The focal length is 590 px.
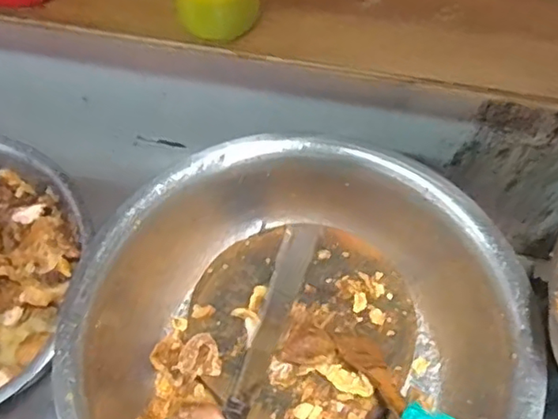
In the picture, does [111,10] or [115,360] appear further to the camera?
[115,360]

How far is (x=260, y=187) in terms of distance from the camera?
0.85m

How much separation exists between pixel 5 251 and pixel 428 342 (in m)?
0.60

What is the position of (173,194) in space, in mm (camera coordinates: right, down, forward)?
(-140, -15, 795)

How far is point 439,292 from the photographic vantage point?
83.2 centimetres

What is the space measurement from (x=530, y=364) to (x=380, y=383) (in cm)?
16.7

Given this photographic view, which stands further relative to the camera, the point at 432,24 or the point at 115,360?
the point at 115,360

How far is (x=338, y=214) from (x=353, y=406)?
0.31 meters

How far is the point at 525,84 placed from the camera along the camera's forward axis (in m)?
0.49

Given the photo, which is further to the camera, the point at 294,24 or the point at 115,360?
the point at 115,360

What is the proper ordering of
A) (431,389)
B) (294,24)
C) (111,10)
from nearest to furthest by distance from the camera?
(294,24) → (111,10) → (431,389)

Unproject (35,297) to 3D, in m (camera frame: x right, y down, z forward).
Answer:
(-0.318, 0.118, 0.764)

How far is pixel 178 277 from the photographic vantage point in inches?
33.59

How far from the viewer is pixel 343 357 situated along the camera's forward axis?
27.61 inches

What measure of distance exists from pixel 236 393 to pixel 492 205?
64.1 centimetres

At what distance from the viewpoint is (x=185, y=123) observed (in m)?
1.17

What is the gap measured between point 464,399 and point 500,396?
0.07 m

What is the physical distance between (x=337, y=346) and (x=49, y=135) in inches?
32.08

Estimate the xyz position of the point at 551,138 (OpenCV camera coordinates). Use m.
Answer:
(0.401, -0.099, 0.888)

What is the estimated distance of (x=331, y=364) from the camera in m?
0.71

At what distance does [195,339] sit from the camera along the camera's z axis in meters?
0.73

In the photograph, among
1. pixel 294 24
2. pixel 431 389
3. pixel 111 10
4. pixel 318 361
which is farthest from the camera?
pixel 431 389

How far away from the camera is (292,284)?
0.61m
